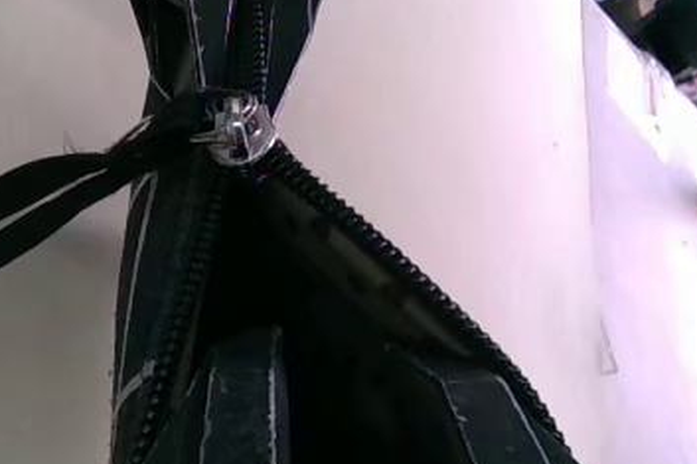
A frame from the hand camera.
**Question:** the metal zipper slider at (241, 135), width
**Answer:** That'd be about 0.010 m.

